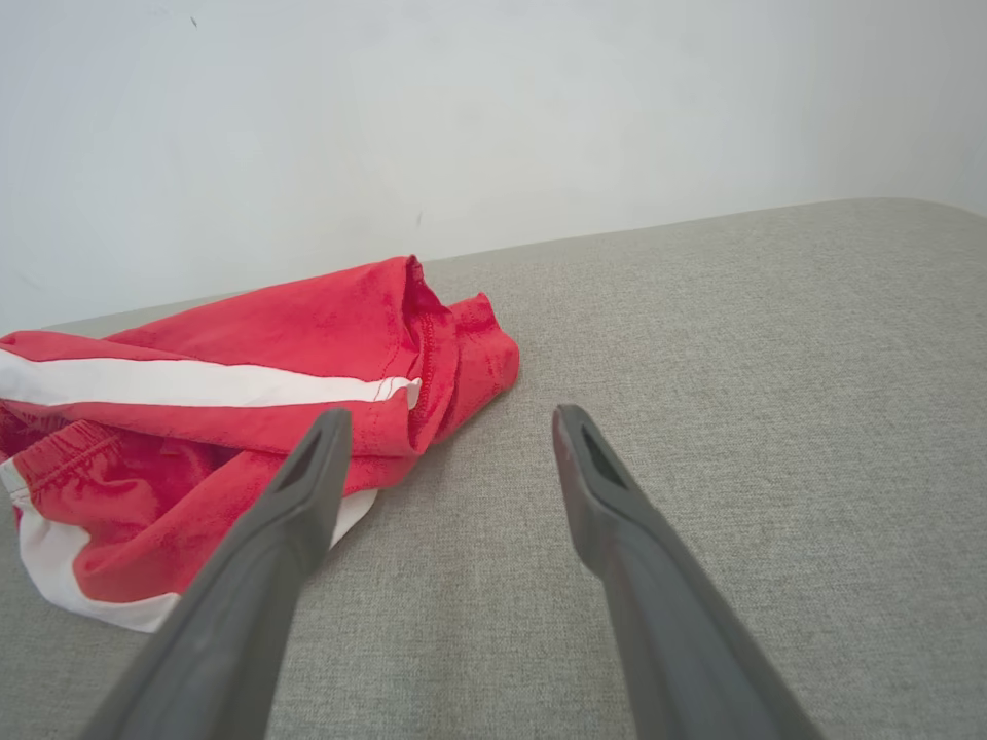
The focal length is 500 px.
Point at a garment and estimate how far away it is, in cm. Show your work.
Position in the image: (155, 417)
Endpoints: (16, 507), (491, 306)
Span in pixels = sqrt((491 - 16)^2 + (507 - 306)^2) = 516 px
Physical span: about 23.9 cm
Depth = focal length * physical span / span in pixels = 500 * 23.9 / 516 = 23.2 cm
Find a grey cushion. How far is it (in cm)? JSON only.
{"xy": [841, 363], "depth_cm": 23.5}
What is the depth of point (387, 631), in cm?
18.1
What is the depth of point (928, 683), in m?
0.14
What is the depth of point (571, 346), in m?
0.28
